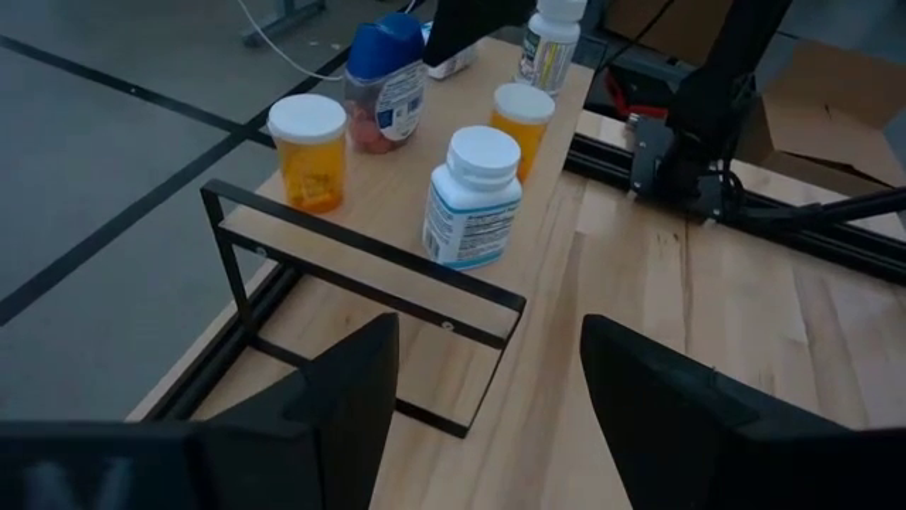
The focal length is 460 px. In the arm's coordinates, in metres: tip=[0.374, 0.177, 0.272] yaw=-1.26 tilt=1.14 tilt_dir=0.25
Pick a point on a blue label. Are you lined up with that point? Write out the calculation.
Blue label: at (474, 237)
Going straight down, the gripper lands: below the image
Gap right in the image ≈ 0.012 m
Gap up in the image ≈ 0.140 m
Image right, in the arm's axes = (cos(yaw), sin(yaw)) = (cos(-1.26), sin(-1.26)) = (0.306, -0.952)
Image up, in the arm's axes = (-sin(yaw), cos(yaw)) = (0.952, 0.306)
Move = gap right × image right + gap up × image up = 0.012 × (0.306, -0.952) + 0.140 × (0.952, 0.306) = (0.137, 0.031) m
Target = tip + move = (0.374, 0.177) + (0.137, 0.031) = (0.511, 0.208) m
Distance to move = √(0.137² + 0.031²) = 0.140 m
Lined up (within 0.02 m)? 0.140 ≥ 0.02, so no
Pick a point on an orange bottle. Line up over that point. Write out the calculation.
Orange bottle: at (307, 150)
Going straight down, the gripper lands: below the image
Gap right in the image ≈ -0.091 m
Gap up in the image ≈ 0.174 m
Image right, in the arm's axes = (cos(yaw), sin(yaw)) = (cos(-1.26), sin(-1.26)) = (0.306, -0.952)
Image up, in the arm's axes = (-sin(yaw), cos(yaw)) = (0.952, 0.306)
Move = gap right × image right + gap up × image up = -0.091 × (0.306, -0.952) + 0.174 × (0.952, 0.306) = (0.138, 0.140) m
Target = tip + move = (0.374, 0.177) + (0.138, 0.140) = (0.512, 0.317) m
Distance to move = √(0.138² + 0.140²) = 0.197 m
Already lined up (within 0.02 m)? 0.197 ≥ 0.02, so no
